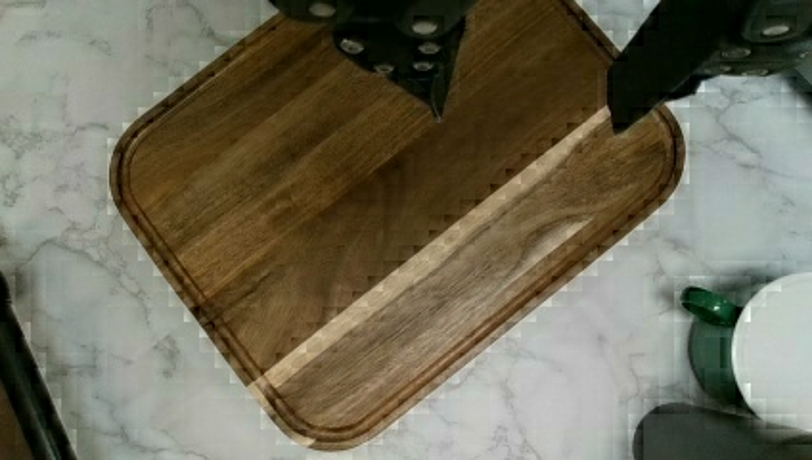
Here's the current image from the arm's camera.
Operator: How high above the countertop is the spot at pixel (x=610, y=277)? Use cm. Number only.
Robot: 0.0
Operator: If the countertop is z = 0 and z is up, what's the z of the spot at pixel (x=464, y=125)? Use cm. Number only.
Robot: 1.8
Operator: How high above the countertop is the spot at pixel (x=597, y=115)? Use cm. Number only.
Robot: 2.0
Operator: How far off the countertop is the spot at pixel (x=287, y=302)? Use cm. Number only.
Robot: 1.5
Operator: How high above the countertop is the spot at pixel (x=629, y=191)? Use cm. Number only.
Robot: 1.7
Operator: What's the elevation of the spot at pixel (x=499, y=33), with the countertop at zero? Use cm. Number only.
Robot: 1.7
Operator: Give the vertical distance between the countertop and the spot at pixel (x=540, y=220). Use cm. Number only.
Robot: 1.7
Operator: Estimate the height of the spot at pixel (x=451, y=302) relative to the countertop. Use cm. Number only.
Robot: 1.5
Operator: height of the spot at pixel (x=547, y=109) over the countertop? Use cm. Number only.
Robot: 1.9
